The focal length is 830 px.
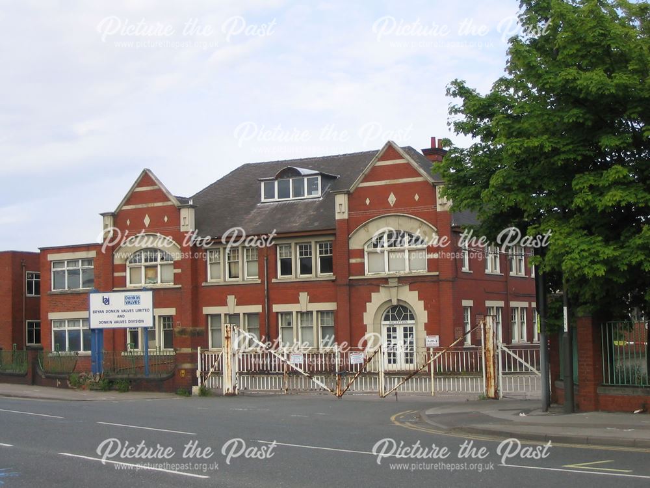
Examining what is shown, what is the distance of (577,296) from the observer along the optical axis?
59.7 ft

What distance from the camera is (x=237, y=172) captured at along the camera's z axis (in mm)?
47406

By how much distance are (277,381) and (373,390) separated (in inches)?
176

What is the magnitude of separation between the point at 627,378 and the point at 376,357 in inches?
747

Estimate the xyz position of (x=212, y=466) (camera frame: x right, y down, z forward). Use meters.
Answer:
(-1.56, 3.08, 11.57)

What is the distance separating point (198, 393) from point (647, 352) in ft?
51.2

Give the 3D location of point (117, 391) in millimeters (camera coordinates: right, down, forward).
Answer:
(-7322, 5207, 29453)

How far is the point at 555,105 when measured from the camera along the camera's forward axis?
1755 centimetres

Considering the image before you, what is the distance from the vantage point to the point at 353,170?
1678 inches

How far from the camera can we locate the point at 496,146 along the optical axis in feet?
61.3

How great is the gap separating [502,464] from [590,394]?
22.1 feet

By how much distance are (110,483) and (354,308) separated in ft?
92.7

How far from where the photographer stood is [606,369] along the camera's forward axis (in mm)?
17484

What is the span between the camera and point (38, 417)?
1916 centimetres

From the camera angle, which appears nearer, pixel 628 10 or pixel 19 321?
pixel 628 10

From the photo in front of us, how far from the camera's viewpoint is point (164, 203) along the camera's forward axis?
1672 inches

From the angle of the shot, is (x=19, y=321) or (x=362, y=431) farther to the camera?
(x=19, y=321)

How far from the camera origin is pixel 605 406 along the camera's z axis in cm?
1728

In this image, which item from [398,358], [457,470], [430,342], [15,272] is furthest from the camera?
[15,272]

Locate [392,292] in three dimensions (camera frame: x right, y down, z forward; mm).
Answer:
(3061, 2183, 37531)

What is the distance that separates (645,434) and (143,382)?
19.4m

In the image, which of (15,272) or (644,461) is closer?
(644,461)

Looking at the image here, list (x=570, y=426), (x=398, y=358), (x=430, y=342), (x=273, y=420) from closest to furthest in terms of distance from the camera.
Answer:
(x=570, y=426) → (x=273, y=420) → (x=430, y=342) → (x=398, y=358)
